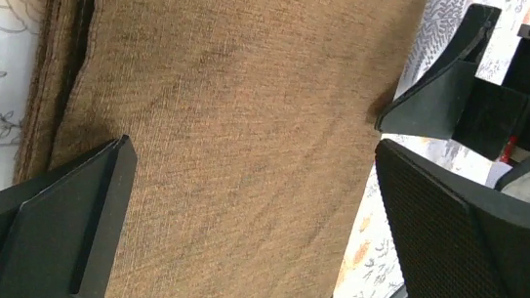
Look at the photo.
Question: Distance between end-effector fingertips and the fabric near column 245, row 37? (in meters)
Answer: 0.052 m.

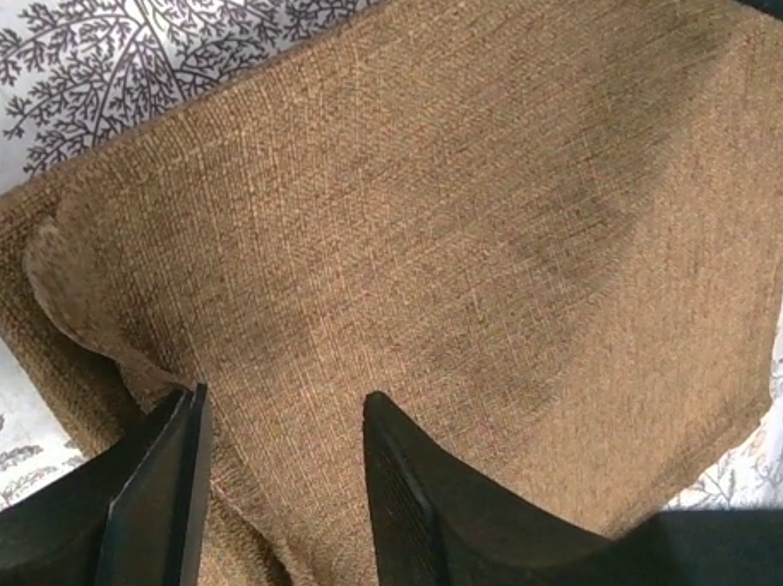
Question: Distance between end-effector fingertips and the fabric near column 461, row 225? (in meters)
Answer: 0.060 m.

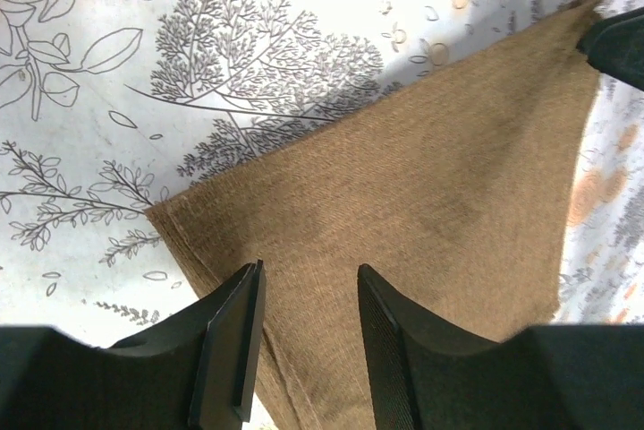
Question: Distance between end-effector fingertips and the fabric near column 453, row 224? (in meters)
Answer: 0.097 m.

